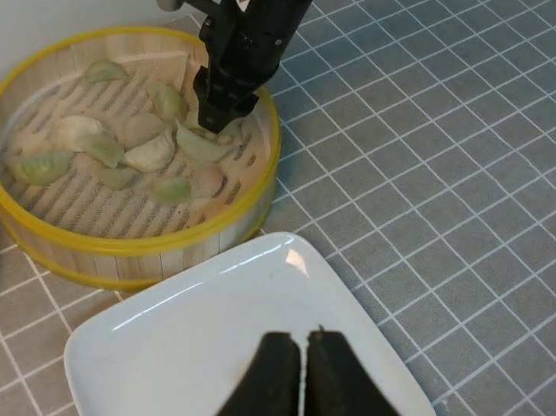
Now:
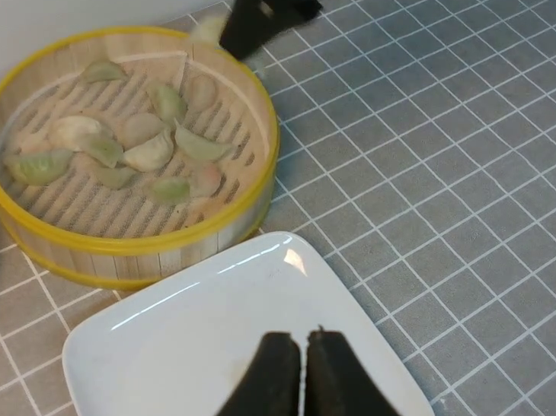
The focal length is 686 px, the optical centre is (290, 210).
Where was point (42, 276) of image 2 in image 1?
[43, 276]
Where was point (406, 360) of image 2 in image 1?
[408, 361]
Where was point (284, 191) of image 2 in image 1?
[285, 191]
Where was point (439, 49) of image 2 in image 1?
[440, 49]
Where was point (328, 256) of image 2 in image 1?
[330, 257]
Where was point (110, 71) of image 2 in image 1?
[112, 71]
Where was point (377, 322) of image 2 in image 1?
[379, 322]
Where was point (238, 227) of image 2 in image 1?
[239, 227]
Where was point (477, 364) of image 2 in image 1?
[479, 365]
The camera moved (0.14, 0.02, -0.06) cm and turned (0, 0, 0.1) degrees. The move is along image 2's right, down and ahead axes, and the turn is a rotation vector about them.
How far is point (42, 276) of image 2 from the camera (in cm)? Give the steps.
Same point in image 1: (43, 276)
Lens distortion: small
Corrected for the turn = (43, 276) rotated by (0, 0, -0.1) degrees = (43, 276)
Disparity in x = 43 - 42 = 1 px, too small to triangulate
Depth ≈ 58.6 cm
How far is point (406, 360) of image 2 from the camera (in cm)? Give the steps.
Same point in image 1: (408, 361)
Lens distortion: small
Corrected for the turn = (408, 361) rotated by (0, 0, -0.1) degrees = (408, 361)
Disparity in x = 408 - 406 = 2 px, too small to triangulate
Depth ≈ 58.4 cm
